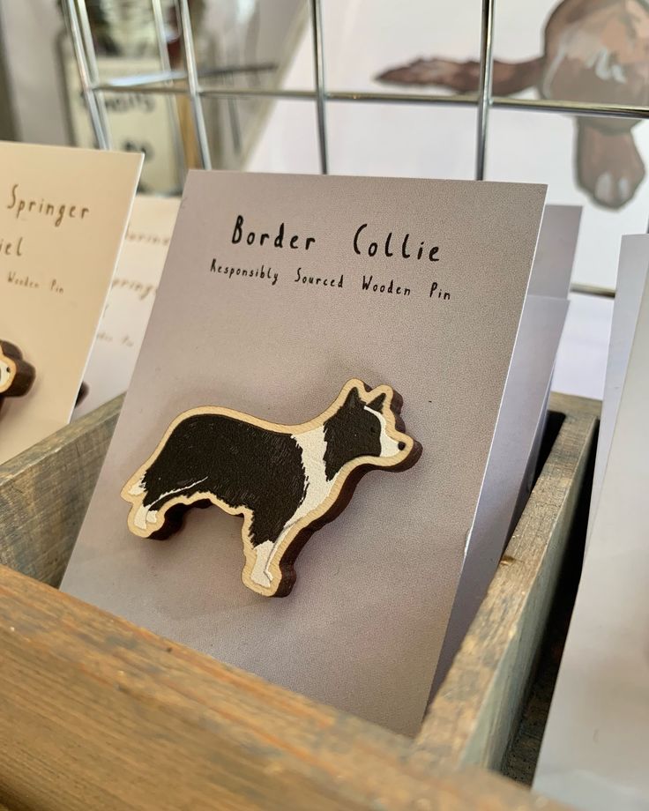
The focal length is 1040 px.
The span of the black and white collie pin at column 270, row 475 along its longest direction is 4.2 centimeters.
In this image, the depth of the black and white collie pin at column 270, row 475 is roughly 15.3 centimeters.
The width across the rustic wooden plank at column 510, row 612 works out to 0.8 centimeters.
The real width of the cream colored card at column 287, row 361 is roughly 5.5 centimeters.
The estimated depth of the rustic wooden plank at column 510, row 612 from the camera is 13.2 centimeters.
Looking through the camera, the cream colored card at column 287, row 361 is about 16.3 centimeters away.
